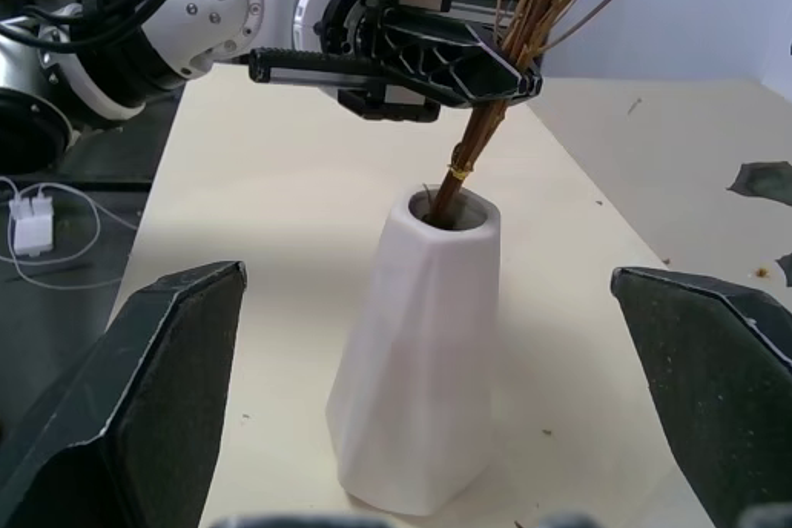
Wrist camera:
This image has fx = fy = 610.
(1) Do you know how wide the cone vase is? Report lengths in inches. Digits only.
Solution: 2.5
